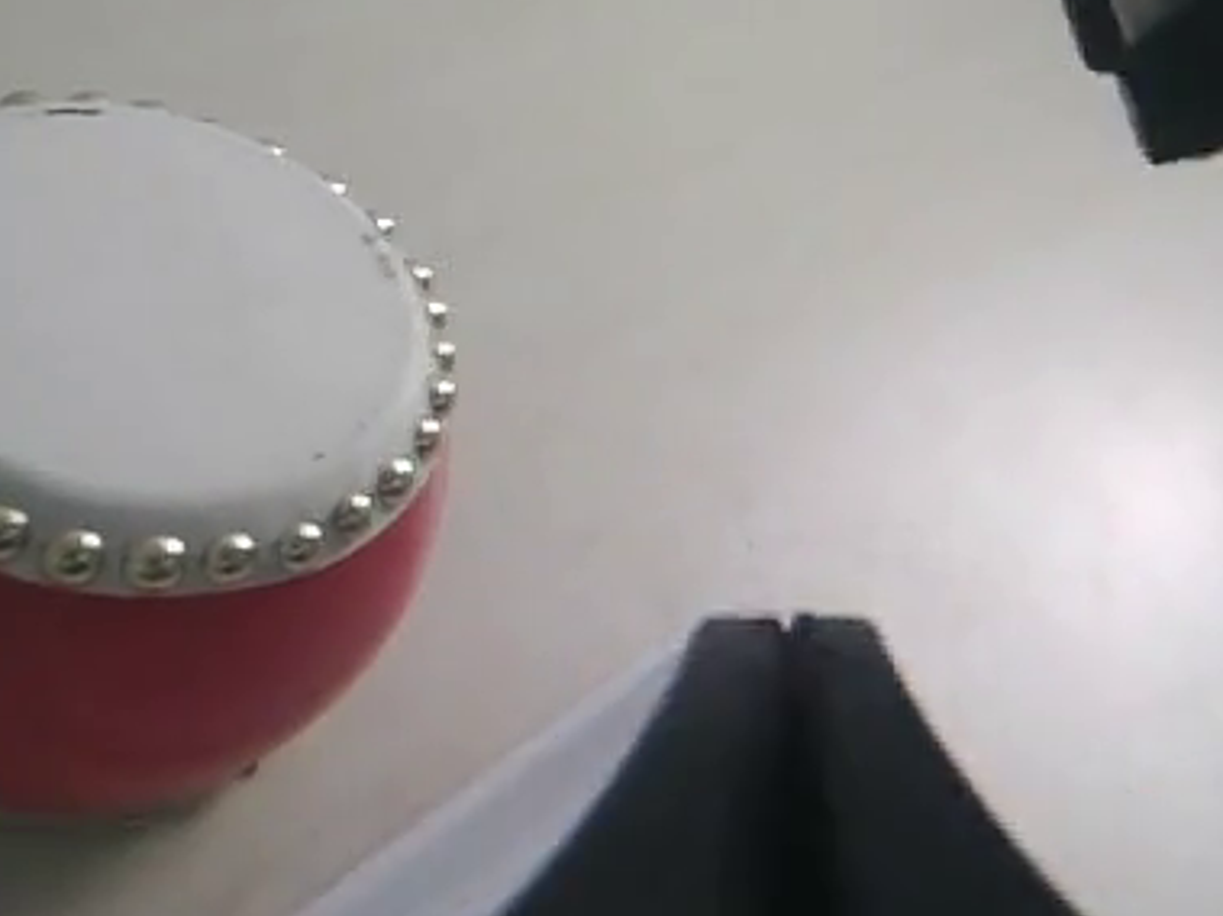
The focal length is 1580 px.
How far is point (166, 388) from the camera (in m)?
0.301
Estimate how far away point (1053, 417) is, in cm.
61.0
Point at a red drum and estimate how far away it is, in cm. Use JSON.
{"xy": [104, 411], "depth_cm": 29.2}
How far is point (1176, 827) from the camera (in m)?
0.490
